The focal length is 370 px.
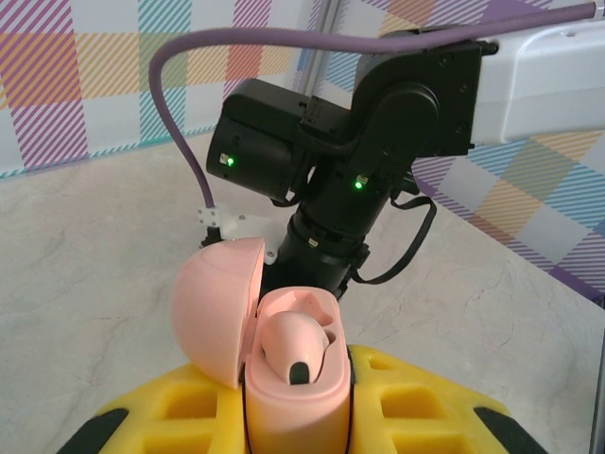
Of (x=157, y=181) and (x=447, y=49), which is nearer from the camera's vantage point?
(x=447, y=49)

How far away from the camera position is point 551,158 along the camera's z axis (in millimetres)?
642

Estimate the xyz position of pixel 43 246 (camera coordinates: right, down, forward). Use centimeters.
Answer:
(-28.5, 2.0, 41.4)

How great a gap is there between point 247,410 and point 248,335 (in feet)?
0.045

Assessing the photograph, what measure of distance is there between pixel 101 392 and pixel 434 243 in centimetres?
51.2

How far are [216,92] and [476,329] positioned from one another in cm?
59.2

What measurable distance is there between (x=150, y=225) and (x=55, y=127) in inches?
7.98

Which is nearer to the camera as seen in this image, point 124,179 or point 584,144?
point 124,179

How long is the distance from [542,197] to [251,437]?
0.763 meters

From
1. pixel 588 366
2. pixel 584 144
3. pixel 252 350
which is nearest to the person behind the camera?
pixel 252 350

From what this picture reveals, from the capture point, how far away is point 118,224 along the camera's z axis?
1.534 ft

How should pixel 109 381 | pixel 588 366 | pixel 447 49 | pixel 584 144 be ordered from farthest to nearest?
1. pixel 584 144
2. pixel 588 366
3. pixel 109 381
4. pixel 447 49

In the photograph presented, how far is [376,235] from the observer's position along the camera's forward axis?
592mm

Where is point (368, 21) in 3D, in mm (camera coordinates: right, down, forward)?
(147, -427, 761)

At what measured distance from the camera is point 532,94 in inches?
7.43

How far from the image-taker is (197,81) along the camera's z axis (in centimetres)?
65.0

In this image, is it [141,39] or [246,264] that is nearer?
[246,264]

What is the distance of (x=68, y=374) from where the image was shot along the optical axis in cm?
32.3

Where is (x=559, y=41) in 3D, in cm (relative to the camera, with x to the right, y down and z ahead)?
(12.7, -9.1, 17.9)

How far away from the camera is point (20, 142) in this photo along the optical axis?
1.600 feet

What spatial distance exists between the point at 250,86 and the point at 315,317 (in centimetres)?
18.8

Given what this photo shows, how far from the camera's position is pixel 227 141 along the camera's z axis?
9.24 inches

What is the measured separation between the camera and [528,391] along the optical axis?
0.439m
